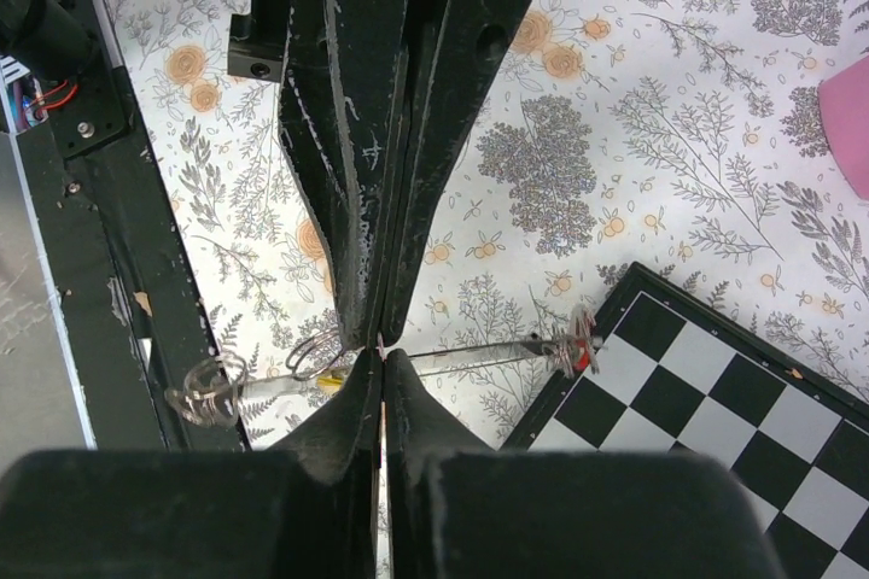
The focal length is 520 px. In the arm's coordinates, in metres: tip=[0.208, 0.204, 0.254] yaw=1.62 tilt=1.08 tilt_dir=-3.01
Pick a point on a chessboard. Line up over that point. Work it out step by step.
Chessboard: at (697, 389)
Going straight down, the gripper lands at: (444, 383)
Gap right in the picture ≈ 0.168 m
Gap up in the picture ≈ -0.007 m
Picture right, in the arm's axes = (cos(yaw), sin(yaw)) = (cos(1.62), sin(1.62)) = (-0.049, 0.999)
Picture up, in the arm's axes = (-sin(yaw), cos(yaw)) = (-0.999, -0.049)
Move = gap right × picture right + gap up × picture up = 0.168 × (-0.049, 0.999) + (-0.007) × (-0.999, -0.049) = (-0.001, 0.168) m
Target = tip + move = (0.208, 0.204) + (-0.001, 0.168) = (0.207, 0.372) m
Length of the move = √((-0.001)² + 0.168²) = 0.168 m
Already lined up (within 0.02 m)? 0.168 ≥ 0.02, so no
